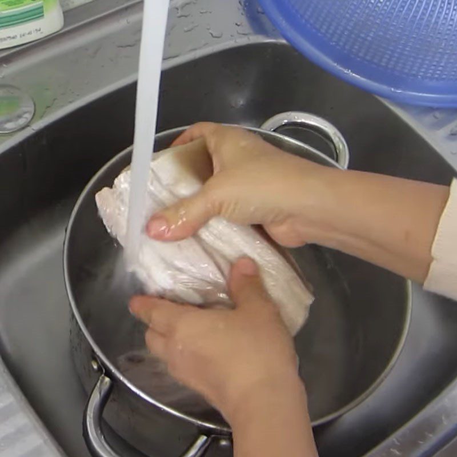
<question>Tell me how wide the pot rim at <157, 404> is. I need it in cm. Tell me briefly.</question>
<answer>Approximately 25.6 cm.</answer>
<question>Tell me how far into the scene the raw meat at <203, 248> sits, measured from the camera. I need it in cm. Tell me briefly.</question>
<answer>Maybe 80.4 cm.</answer>
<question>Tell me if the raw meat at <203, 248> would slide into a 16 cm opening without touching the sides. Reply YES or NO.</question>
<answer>YES</answer>
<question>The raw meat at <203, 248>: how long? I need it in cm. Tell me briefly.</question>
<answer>around 19.1 cm</answer>
